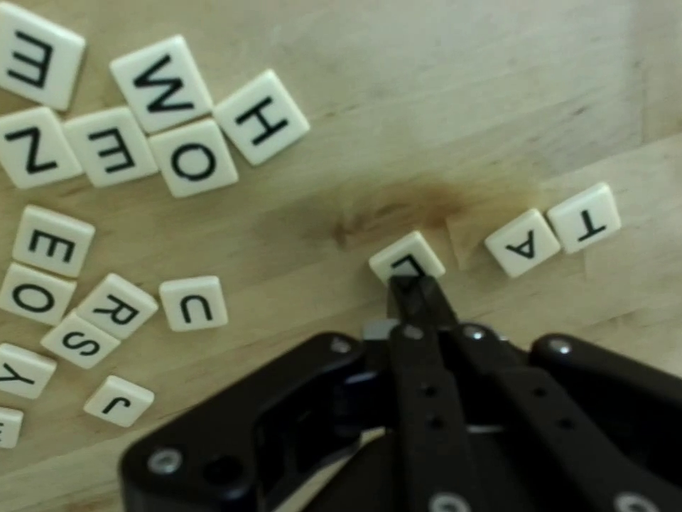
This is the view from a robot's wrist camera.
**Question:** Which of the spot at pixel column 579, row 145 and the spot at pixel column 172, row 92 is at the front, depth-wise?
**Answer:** The spot at pixel column 172, row 92.

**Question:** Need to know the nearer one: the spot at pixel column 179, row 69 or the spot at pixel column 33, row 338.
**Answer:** The spot at pixel column 179, row 69.

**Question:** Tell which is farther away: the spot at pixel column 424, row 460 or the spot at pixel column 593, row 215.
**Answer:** The spot at pixel column 593, row 215.

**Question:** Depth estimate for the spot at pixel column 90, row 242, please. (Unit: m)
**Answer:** Approximately 0.146m.

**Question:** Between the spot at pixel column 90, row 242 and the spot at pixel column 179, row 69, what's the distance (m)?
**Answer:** Approximately 0.058m.

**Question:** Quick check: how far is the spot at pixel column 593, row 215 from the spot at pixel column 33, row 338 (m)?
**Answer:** Approximately 0.184m.

